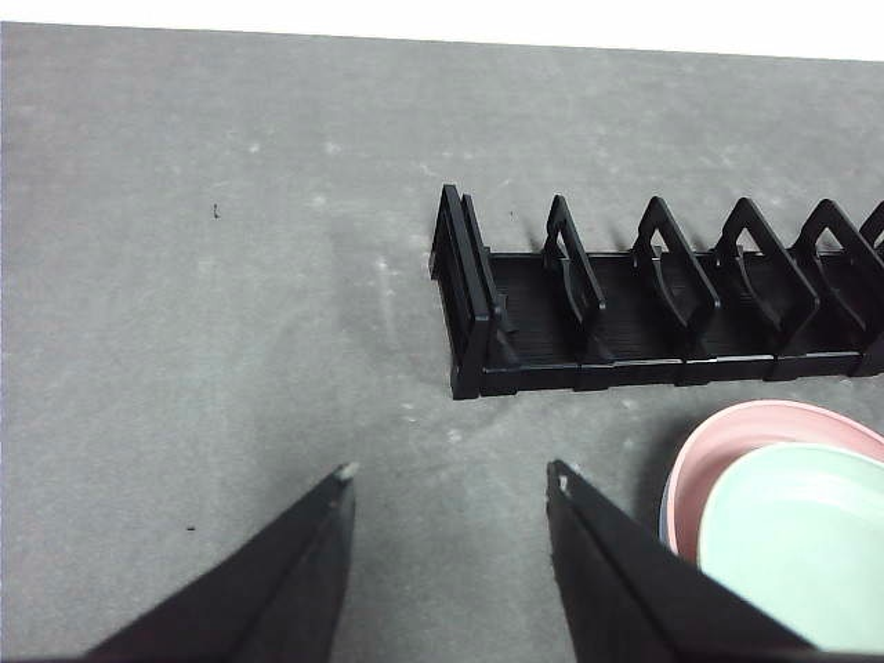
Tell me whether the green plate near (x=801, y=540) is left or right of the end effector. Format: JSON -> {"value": "right"}
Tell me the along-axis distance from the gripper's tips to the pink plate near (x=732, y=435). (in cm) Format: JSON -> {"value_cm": 23.9}
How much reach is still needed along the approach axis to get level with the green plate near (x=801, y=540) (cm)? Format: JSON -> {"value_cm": 20.1}
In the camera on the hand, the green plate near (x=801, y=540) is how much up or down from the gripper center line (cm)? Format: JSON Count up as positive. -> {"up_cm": -17.5}
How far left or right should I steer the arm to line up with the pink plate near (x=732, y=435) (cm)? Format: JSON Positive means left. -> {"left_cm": -17.3}
